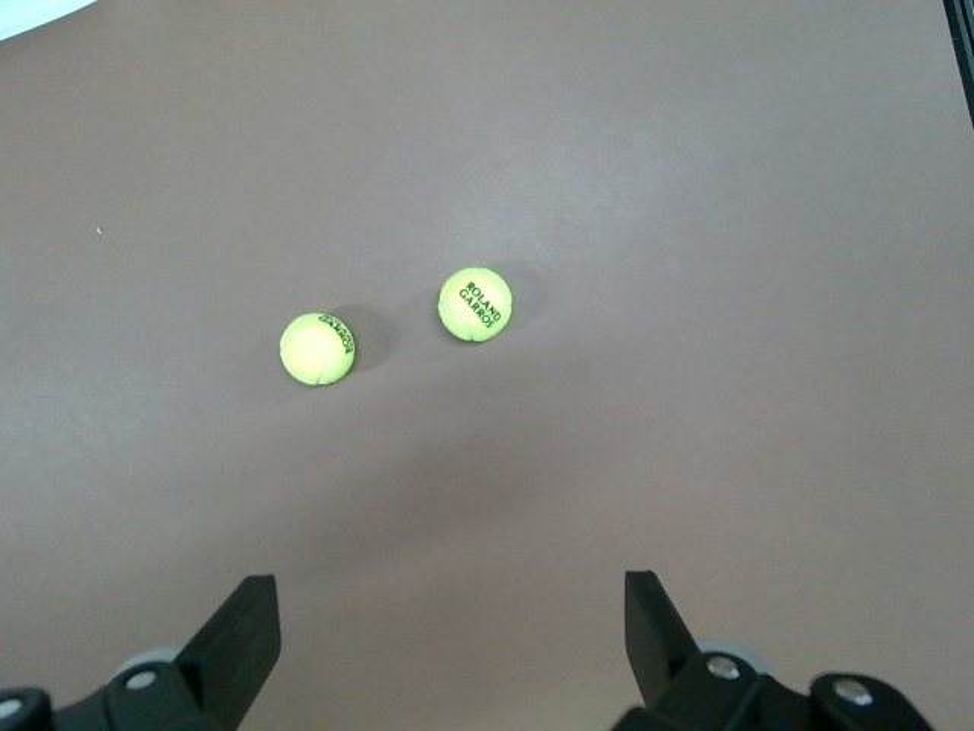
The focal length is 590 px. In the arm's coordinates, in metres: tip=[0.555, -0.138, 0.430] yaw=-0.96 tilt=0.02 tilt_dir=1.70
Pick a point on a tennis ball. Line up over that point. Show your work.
Tennis ball: at (315, 341)
Spot straight below the gripper: (483, 381)
Offset right in the picture ≈ -0.149 m
Offset up in the picture ≈ 0.045 m
Picture right, in the arm's axes = (cos(yaw), sin(yaw)) = (cos(-0.96), sin(-0.96)) = (0.574, -0.819)
Picture up, in the arm's axes = (-sin(yaw), cos(yaw)) = (0.819, 0.574)
Move = offset right * picture right + offset up * picture up = -0.149 * (0.574, -0.819) + 0.045 * (0.819, 0.574) = (-0.049, 0.148) m
Goal = tip + move = (0.555, -0.138) + (-0.049, 0.148) = (0.506, 0.010) m
Length of the move = sqrt((-0.049)^2 + 0.148^2) = 0.156 m
Lined up to begin with (within 0.02 m)? 0.156 >= 0.02, so no
